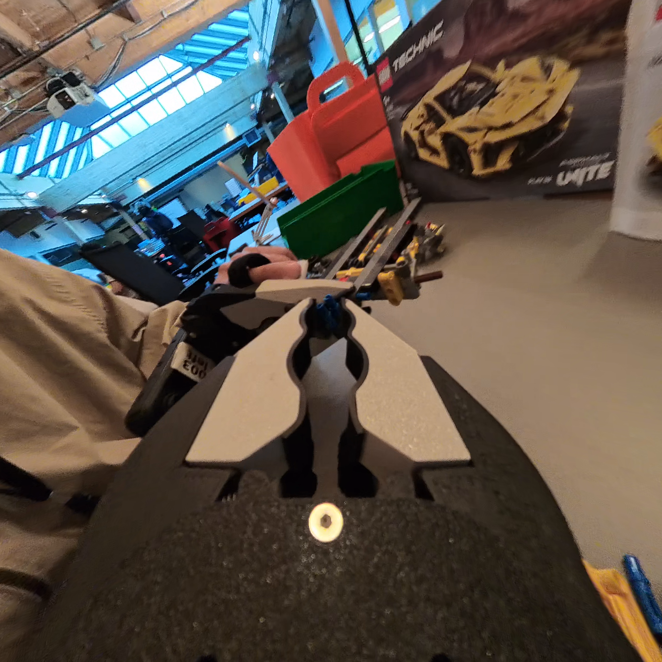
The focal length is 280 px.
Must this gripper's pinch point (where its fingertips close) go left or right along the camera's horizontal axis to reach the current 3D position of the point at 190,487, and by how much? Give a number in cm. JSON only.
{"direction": "left", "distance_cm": 2.9}

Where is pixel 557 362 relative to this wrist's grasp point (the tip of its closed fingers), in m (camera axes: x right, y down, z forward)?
(0.164, 0.038, 0.048)

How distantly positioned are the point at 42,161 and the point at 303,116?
678.3cm

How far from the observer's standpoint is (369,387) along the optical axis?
0.083 m

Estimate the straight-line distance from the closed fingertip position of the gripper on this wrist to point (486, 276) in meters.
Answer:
0.245

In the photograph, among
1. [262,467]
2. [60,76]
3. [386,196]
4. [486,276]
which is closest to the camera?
[262,467]

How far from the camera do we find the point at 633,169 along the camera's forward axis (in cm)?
23.4

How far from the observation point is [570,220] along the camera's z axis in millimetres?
320

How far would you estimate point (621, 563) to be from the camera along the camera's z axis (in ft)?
0.394

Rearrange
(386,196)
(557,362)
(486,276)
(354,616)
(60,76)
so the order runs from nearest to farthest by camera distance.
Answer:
(354,616), (557,362), (486,276), (386,196), (60,76)

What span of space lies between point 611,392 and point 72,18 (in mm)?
5844

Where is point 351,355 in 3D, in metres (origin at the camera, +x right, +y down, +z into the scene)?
(0.008, 0.009, 0.106)

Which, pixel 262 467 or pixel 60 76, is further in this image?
pixel 60 76

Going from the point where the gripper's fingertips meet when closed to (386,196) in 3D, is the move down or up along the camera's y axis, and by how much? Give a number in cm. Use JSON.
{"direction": "up", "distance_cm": 28.2}

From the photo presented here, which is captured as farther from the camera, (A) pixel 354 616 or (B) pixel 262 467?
(B) pixel 262 467

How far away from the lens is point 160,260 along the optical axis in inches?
128.08

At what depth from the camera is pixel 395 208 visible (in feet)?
2.087

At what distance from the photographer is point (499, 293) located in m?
0.283

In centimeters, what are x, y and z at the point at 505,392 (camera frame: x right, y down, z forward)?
(12.7, 4.5, 20.1)

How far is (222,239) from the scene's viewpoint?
314.4 centimetres

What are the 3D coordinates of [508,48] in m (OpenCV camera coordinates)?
(0.209, -0.333, 0.327)

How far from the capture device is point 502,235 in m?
0.364

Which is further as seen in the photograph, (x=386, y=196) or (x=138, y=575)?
(x=386, y=196)

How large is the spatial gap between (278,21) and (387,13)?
1866 millimetres

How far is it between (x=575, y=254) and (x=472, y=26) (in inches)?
12.48

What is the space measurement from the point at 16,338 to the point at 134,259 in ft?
4.126

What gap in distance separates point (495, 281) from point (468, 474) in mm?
295
